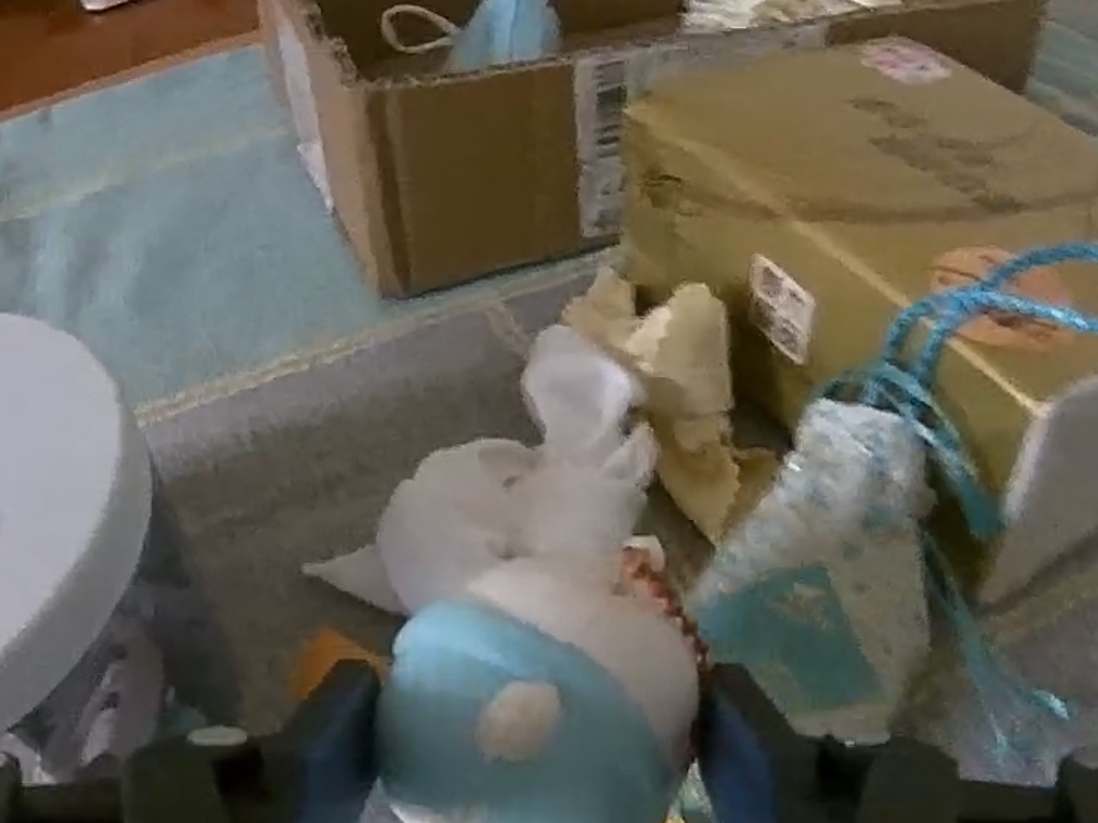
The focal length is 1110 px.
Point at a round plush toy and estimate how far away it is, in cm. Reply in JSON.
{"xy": [535, 724], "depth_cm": 12.4}
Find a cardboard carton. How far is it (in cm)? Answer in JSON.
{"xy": [832, 187], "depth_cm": 22.3}
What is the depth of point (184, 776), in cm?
9.2
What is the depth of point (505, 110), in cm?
26.8
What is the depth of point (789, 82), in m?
0.258
